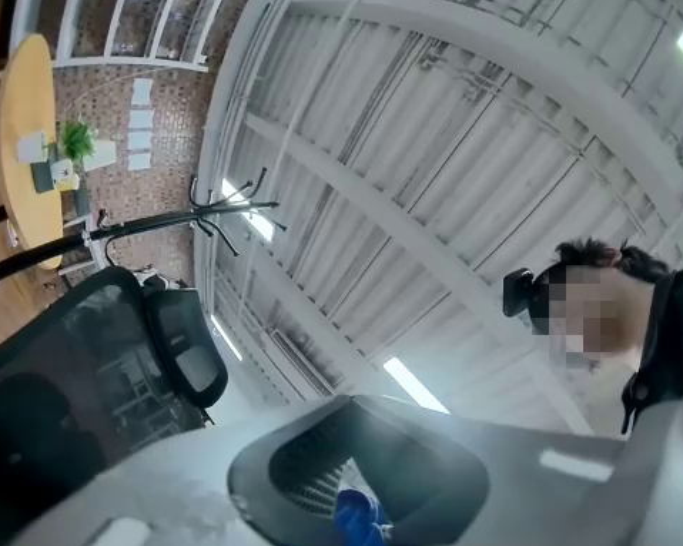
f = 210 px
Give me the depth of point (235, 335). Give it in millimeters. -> Approximately 3872 mm.
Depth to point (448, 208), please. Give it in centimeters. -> Close to 157.5 cm.
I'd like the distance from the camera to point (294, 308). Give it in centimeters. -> 269.2 cm from the camera.
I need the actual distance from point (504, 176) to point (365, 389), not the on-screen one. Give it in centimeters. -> approx 266.6 cm
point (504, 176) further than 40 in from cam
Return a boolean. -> true
